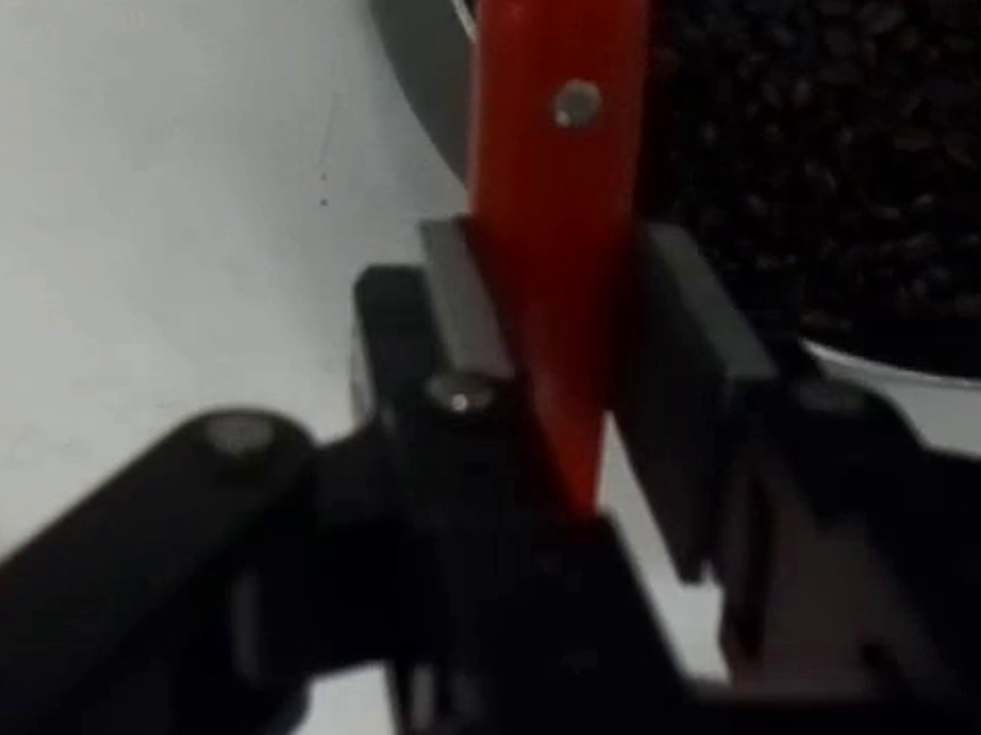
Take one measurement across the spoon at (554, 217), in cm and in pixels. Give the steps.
Actual size: about 1.8 cm
Endpoints: (469, 213), (635, 221)
Size in pixels = sqrt((635 - 469)^2 + (221 - 213)^2) = 166 px
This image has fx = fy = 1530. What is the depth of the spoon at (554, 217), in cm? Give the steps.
Depth = focal length * actual size / size in pixels = 1530 * 1.8 / 166 = 16.6 cm
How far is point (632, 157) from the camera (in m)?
0.160
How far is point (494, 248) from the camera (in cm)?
16.3
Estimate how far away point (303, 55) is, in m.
0.401
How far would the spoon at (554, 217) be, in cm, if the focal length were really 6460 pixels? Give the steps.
Depth = focal length * actual size / size in pixels = 6460 * 1.8 / 166 = 70.0 cm
